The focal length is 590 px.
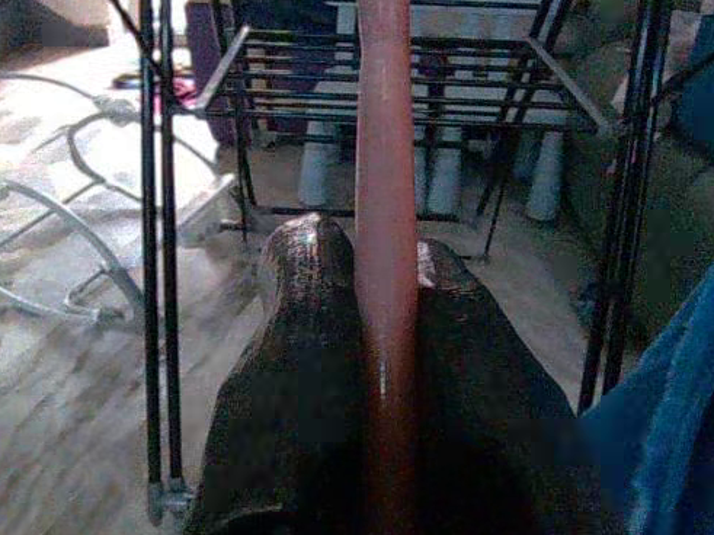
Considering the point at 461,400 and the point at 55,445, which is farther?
the point at 55,445

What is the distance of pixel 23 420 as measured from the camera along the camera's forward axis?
0.921 metres

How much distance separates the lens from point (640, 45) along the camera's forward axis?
684 mm

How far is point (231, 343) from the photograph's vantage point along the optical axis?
108.5cm

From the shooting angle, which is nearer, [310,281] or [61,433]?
[310,281]

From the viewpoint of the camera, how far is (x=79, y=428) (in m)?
0.916

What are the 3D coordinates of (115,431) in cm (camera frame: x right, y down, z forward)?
(-38.3, 25.9, 91.9)

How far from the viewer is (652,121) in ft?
2.264

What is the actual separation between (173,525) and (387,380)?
0.852 meters

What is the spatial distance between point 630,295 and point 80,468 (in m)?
0.800

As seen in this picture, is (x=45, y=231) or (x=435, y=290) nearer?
(x=435, y=290)

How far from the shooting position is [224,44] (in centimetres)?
97.1

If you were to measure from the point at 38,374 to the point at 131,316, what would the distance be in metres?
0.182

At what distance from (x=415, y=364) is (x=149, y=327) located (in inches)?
27.26

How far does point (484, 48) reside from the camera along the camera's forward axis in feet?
3.311

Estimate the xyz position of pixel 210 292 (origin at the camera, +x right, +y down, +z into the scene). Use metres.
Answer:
(-0.300, 0.051, 1.189)

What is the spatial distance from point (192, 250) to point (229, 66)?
57.1cm

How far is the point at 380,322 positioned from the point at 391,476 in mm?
17

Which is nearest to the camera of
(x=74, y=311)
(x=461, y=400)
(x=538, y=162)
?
(x=461, y=400)

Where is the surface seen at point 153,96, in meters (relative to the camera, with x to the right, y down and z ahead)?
(-0.242, -0.203, 0.680)

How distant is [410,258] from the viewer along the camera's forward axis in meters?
0.074

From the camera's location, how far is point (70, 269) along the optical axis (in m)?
1.225

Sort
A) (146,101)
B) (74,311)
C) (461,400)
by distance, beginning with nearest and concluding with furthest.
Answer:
(461,400)
(146,101)
(74,311)
